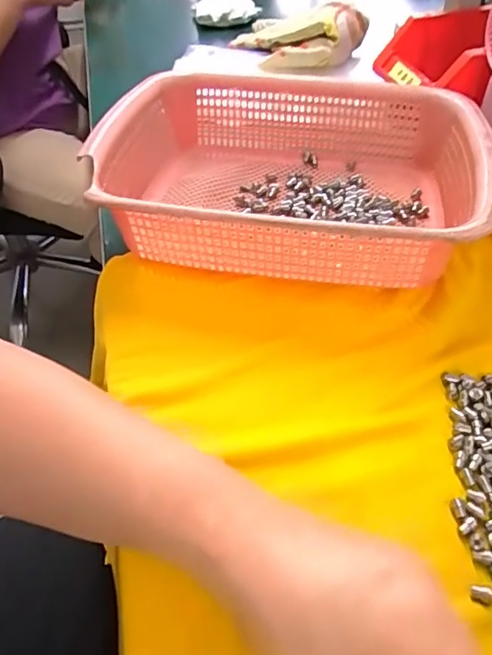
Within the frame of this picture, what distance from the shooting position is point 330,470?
29.9cm

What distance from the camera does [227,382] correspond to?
33.9 cm

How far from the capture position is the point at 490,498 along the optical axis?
283 mm

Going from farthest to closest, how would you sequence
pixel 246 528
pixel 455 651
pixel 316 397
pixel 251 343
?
pixel 251 343 > pixel 316 397 > pixel 246 528 > pixel 455 651

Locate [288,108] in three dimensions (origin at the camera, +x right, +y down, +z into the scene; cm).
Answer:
(4.0, -20.2, 48.1)

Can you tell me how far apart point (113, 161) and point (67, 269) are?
42.87 inches

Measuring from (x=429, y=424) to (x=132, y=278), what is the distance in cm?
23.8

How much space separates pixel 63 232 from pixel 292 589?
940 millimetres

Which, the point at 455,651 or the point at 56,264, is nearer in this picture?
the point at 455,651

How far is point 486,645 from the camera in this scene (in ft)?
0.79

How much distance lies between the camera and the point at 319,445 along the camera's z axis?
30.6 centimetres

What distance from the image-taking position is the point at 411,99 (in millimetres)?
456

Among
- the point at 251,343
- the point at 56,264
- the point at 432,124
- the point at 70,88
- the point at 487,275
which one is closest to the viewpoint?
the point at 251,343

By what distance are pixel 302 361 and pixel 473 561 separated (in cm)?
14.7

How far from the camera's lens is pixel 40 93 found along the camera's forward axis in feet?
3.35

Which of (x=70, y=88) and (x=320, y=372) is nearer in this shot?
(x=320, y=372)

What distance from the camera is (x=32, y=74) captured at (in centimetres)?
98.5

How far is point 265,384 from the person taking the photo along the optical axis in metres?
0.33

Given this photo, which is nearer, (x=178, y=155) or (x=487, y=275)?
(x=487, y=275)

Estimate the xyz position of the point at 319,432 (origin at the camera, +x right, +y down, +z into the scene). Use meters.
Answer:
(0.044, 0.062, 0.310)

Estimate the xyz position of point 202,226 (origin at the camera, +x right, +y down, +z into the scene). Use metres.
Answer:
(-0.029, -0.068, 0.353)

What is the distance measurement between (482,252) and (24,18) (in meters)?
0.84

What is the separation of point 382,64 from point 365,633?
1.913 feet
